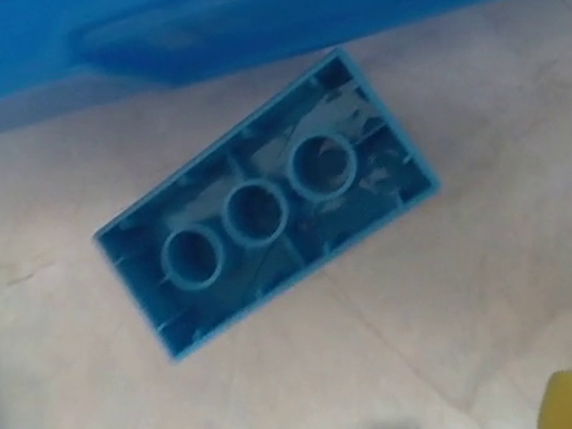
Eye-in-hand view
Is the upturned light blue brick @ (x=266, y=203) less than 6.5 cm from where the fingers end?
yes
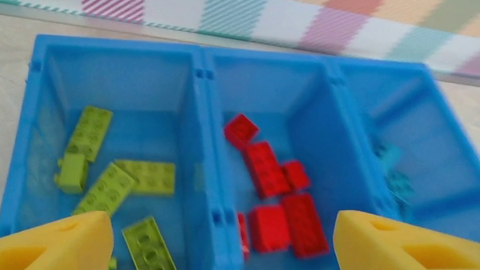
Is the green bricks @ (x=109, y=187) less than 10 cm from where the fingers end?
no
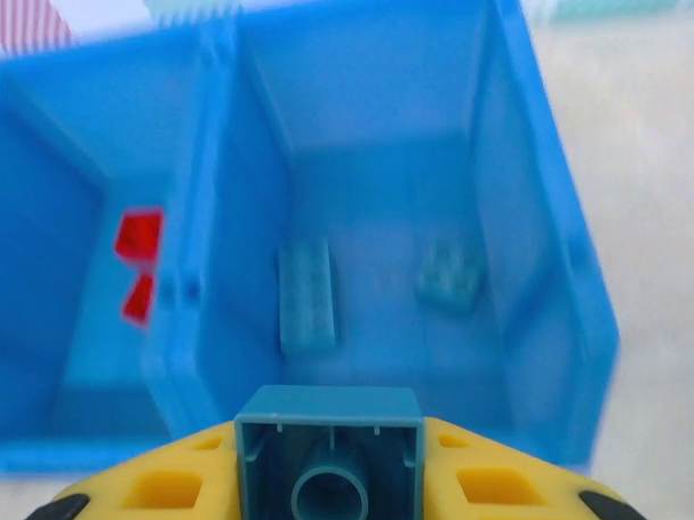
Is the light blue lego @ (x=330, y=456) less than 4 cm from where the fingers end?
yes
